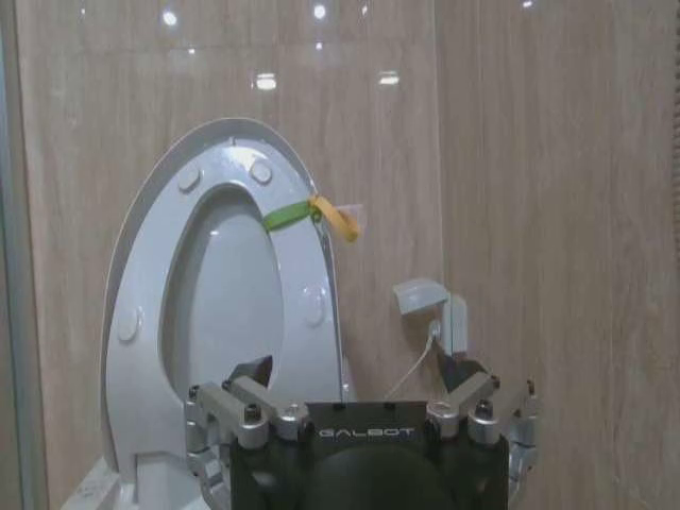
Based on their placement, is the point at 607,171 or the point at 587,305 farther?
the point at 587,305

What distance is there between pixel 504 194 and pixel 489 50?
20.7 centimetres

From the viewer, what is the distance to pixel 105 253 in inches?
34.63

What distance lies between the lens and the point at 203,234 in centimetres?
63.0

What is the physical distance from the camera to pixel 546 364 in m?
0.485

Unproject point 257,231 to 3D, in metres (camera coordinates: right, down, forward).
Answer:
(-0.161, -0.042, 0.640)

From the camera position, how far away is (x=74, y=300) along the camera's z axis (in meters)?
0.875

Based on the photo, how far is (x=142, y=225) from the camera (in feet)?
1.988

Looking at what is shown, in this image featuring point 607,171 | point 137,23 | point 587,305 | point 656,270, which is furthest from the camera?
point 137,23

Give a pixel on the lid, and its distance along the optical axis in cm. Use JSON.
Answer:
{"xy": [213, 298], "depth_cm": 62.5}

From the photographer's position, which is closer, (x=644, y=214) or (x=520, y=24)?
(x=644, y=214)

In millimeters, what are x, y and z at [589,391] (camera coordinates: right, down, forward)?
(292, 117, 402)

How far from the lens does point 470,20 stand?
698 millimetres

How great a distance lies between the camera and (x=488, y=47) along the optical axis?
62.6 centimetres

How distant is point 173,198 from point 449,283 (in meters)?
0.639

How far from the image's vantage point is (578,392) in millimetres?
421

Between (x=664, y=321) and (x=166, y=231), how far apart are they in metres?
0.674

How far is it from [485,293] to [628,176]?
0.354 metres
